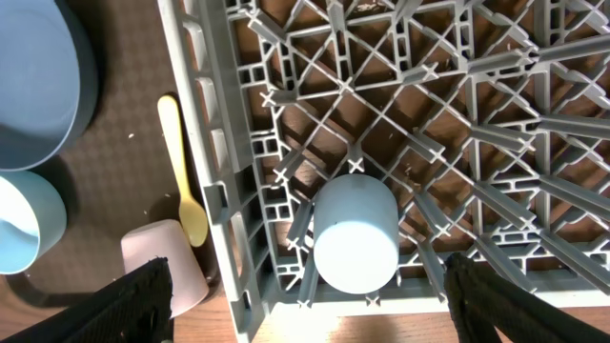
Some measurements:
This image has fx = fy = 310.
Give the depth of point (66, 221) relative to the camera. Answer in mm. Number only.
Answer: 361
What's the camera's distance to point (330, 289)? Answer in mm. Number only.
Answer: 325
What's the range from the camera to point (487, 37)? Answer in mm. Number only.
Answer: 252
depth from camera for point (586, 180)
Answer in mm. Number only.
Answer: 275
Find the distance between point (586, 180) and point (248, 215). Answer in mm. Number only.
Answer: 307
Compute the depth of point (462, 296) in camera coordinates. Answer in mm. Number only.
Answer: 80
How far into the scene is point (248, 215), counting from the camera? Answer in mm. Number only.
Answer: 288
